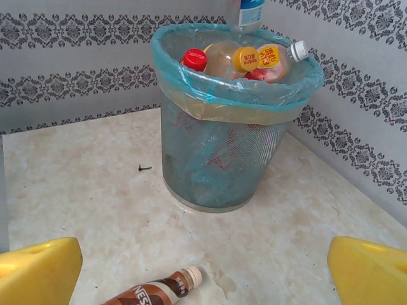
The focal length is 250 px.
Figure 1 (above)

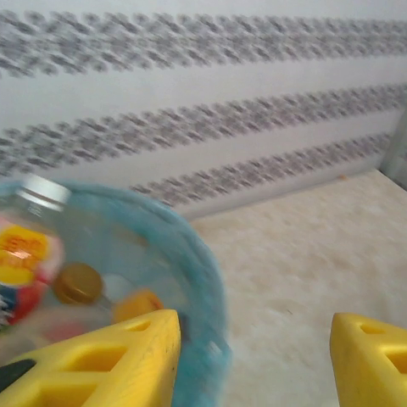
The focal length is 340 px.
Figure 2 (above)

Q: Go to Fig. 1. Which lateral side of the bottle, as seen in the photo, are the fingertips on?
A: Left
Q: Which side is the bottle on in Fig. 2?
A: Left
